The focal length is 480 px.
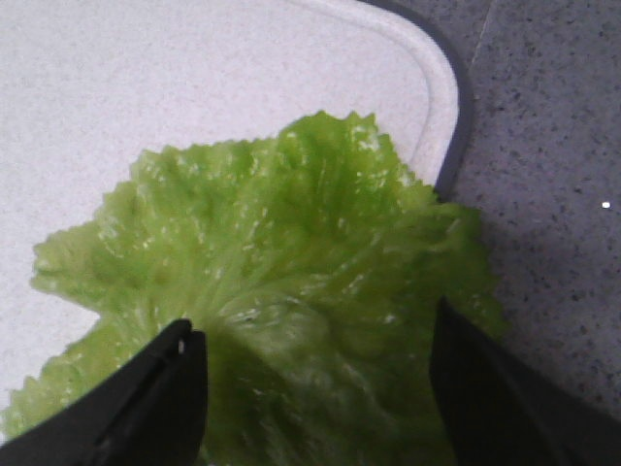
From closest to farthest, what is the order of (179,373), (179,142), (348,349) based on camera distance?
(179,373)
(348,349)
(179,142)

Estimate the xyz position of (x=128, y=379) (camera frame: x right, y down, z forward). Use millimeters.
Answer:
(-32, 28, 86)

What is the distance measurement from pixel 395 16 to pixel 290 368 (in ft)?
0.449

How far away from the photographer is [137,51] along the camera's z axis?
17.5 centimetres

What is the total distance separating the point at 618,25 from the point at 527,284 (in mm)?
118

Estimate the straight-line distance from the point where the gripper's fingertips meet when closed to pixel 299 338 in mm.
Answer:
6

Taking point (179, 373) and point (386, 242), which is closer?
point (179, 373)

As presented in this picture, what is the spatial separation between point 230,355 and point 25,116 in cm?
11.4

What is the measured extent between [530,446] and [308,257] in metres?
0.077

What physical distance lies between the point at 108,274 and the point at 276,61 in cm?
9.5

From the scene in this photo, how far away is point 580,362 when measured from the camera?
156 millimetres

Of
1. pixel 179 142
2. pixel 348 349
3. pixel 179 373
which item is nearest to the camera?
pixel 179 373

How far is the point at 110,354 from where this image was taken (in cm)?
12.8

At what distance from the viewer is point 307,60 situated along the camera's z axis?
0.176 m

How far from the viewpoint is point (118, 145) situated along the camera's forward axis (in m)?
0.164

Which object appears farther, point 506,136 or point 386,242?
point 506,136

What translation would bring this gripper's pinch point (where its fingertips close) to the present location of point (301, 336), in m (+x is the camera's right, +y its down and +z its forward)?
(-0.005, -0.004, 0.001)

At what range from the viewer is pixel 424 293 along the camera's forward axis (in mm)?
130

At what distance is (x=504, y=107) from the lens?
182 millimetres

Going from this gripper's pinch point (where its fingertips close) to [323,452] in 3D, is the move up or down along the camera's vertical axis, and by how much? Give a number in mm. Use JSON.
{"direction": "down", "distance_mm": 22}

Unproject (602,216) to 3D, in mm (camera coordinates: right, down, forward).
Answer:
(104, -2, 171)

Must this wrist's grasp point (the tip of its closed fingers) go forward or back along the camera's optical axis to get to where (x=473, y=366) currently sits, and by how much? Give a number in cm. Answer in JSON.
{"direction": "back", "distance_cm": 2.6}

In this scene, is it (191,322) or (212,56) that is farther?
(212,56)

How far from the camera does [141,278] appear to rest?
13.7 centimetres

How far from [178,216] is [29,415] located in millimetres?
66

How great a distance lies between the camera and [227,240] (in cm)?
13.8

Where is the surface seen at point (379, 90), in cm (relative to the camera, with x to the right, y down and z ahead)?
(2.6, -4.7, 17.3)
